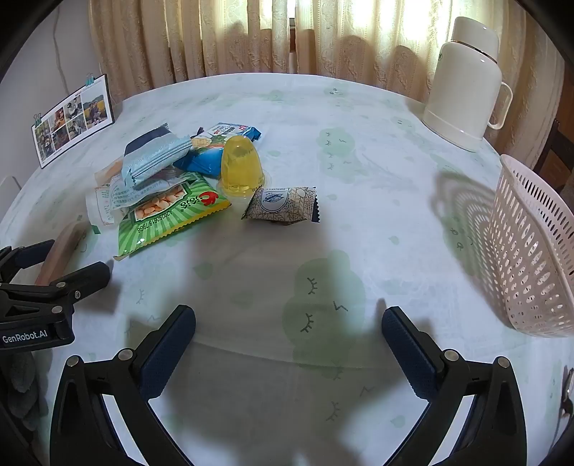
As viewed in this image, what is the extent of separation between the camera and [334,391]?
0.087 metres

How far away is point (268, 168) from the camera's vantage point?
0.188 m

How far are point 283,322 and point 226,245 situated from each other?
0.061 m

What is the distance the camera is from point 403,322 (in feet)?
0.278

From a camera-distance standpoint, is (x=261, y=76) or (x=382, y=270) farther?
(x=261, y=76)

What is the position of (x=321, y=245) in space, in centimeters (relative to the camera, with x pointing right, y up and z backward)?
(2.1, -0.2, -13.8)

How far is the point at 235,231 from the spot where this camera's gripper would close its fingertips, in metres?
0.059

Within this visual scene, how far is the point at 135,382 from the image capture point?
1.89 inches

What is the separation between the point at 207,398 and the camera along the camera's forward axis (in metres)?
0.083

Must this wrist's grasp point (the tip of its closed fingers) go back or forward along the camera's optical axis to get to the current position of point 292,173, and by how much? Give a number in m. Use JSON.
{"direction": "forward", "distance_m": 0.054}

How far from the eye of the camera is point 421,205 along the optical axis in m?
0.163

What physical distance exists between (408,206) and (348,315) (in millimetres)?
109

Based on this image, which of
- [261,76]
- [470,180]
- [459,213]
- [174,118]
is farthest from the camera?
[261,76]

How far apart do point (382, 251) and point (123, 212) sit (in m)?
0.182

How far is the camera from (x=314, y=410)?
0.265 feet

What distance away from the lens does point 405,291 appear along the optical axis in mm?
117

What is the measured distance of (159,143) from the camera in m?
0.142

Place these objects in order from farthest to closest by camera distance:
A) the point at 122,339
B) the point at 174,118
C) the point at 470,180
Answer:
1. the point at 174,118
2. the point at 470,180
3. the point at 122,339

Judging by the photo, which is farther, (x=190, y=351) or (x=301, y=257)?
(x=301, y=257)

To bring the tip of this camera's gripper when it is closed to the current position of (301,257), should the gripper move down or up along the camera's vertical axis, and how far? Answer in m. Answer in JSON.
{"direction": "up", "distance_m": 0.028}

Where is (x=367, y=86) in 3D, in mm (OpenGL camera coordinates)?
(159, 312, -340)

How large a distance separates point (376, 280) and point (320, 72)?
792 millimetres

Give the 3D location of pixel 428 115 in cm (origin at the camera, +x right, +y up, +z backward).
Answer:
(24.3, 22.1, -27.8)

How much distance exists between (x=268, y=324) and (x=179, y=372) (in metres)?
0.055

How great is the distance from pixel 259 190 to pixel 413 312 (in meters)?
0.128

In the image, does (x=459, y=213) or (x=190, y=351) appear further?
(x=459, y=213)

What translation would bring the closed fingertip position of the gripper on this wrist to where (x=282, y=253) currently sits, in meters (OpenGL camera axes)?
(-0.005, 0.030, -0.005)
